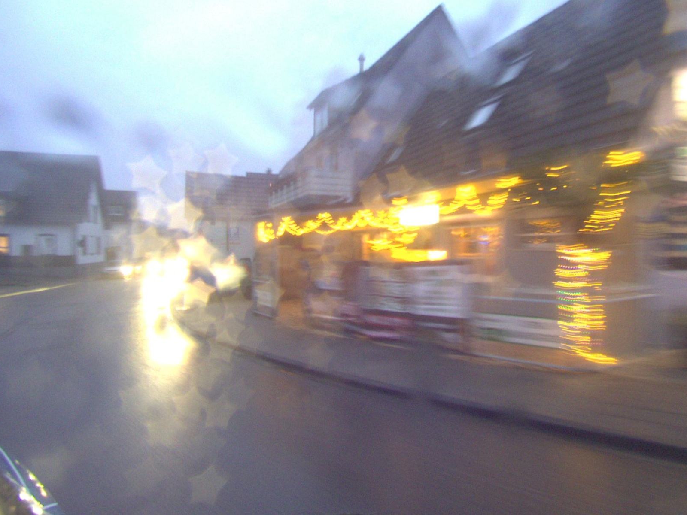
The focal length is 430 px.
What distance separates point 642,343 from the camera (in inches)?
230

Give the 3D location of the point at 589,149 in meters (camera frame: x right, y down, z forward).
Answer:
(3.42, -1.46, 5.88)

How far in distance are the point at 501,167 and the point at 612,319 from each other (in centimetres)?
334

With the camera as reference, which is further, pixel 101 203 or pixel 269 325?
pixel 101 203

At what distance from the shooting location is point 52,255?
33.7 metres

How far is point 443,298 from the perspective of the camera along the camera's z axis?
21.2 feet

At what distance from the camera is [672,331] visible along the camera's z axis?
587 centimetres

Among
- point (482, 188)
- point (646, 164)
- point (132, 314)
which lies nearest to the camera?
point (646, 164)

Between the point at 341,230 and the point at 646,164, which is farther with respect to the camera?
the point at 341,230

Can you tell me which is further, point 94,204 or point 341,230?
point 94,204

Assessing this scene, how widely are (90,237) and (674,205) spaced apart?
4137cm

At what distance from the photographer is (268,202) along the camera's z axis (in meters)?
22.2

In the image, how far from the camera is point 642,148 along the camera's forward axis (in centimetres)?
553

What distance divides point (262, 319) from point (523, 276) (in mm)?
6578

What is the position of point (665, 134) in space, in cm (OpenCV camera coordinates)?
(435, -161, 567)

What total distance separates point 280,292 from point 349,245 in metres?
5.02

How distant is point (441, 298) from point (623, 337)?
2.51m

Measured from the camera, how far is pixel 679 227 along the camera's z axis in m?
5.80

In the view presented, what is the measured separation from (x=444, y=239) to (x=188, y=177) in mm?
16043

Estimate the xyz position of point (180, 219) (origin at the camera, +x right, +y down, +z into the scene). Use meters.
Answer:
(-7.42, -1.71, 19.74)

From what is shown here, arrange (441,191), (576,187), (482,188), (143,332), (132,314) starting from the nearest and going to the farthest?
(576,187) → (482,188) → (441,191) → (143,332) → (132,314)

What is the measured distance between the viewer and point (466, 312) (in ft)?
20.4

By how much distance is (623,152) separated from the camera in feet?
18.1
